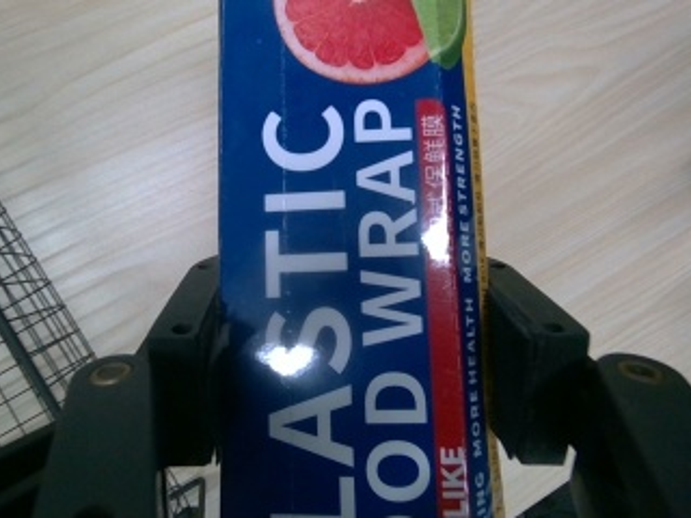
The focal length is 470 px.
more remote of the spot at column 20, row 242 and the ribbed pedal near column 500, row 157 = not visible
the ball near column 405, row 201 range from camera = no ball visible
